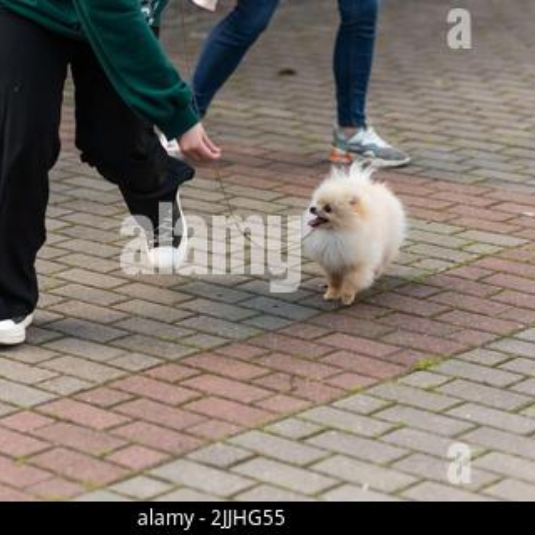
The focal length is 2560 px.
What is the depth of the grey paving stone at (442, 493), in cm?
713.1
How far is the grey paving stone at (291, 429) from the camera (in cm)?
791.4
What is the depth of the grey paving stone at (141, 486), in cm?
718.7
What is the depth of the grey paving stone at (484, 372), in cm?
872.0
